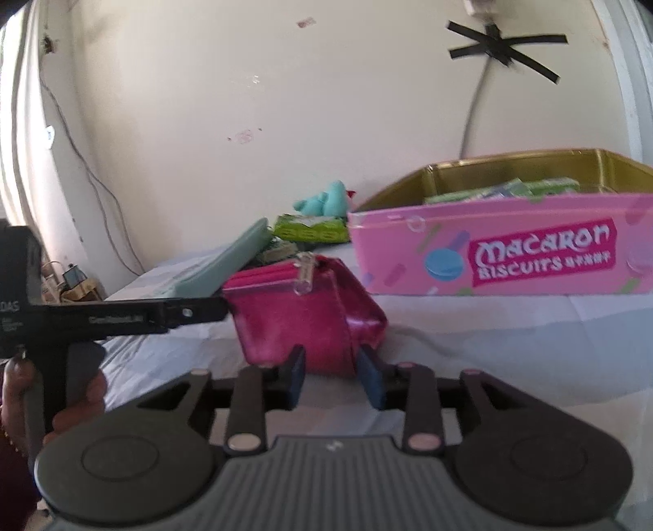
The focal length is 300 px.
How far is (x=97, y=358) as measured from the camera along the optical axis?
156 millimetres

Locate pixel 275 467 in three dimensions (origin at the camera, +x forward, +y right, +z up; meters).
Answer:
(0.049, -0.011, -0.034)

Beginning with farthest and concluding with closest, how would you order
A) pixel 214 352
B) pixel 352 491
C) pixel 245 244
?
pixel 245 244
pixel 214 352
pixel 352 491

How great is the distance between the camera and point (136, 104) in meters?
0.561

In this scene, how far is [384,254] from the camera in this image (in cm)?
23.4

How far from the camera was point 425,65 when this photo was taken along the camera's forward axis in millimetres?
392

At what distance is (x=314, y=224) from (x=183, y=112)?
1.500 feet

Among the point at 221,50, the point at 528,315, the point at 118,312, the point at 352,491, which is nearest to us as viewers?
the point at 352,491

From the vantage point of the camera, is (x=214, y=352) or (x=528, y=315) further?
(x=214, y=352)

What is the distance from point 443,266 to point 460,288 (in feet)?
0.070

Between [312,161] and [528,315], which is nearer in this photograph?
[528,315]

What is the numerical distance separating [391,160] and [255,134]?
0.884 feet

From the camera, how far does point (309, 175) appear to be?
551 millimetres

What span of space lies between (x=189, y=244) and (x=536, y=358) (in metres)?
0.776

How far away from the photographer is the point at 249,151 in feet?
1.830

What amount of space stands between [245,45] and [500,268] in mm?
591

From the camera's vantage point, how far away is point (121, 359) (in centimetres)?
29.3

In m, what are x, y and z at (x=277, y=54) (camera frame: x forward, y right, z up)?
(0.442, -0.106, 0.421)

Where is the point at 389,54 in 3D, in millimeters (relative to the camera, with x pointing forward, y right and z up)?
(399, 91, 381)

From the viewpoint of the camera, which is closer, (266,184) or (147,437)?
(147,437)

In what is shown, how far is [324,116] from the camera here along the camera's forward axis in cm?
48.6

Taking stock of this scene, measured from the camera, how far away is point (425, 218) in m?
0.202

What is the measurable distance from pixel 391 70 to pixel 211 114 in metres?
0.374
